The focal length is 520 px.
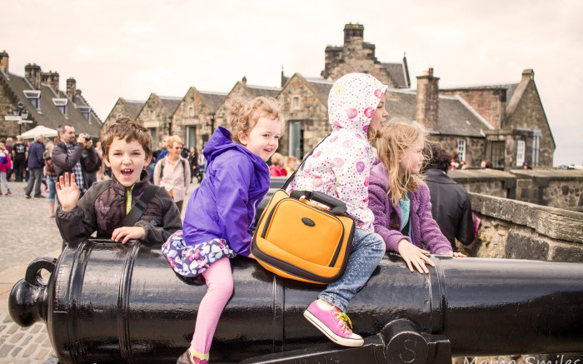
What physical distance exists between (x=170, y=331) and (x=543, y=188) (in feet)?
30.9

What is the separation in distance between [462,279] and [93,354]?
1637mm

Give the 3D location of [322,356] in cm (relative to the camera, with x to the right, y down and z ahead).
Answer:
(13, 70, 209)

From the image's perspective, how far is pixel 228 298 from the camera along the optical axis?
2166mm

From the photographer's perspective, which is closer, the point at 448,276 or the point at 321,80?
the point at 448,276

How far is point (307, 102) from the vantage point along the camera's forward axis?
2728 cm

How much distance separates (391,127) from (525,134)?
115 feet

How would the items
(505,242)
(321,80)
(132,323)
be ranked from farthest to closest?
(321,80) → (505,242) → (132,323)

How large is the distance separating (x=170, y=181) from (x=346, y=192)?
5.51 m

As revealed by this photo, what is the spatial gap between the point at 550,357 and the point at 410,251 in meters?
1.24

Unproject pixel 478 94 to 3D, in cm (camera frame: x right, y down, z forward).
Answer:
(1273, -596, 3519)

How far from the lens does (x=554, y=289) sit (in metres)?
2.32

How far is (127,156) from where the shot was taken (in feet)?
9.41

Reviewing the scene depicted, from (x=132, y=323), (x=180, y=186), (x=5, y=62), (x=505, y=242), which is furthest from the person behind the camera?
(x=5, y=62)

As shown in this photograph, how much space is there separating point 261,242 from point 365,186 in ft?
1.99

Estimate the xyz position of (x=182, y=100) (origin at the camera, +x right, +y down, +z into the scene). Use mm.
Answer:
(-7251, -5445, 34469)

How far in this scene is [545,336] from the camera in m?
2.30

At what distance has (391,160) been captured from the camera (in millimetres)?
3037

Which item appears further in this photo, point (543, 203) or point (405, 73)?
point (405, 73)

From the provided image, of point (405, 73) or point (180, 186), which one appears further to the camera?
point (405, 73)

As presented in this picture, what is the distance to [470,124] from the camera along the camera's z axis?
1303 inches

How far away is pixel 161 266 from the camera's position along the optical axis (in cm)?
226

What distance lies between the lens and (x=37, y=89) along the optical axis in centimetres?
4112
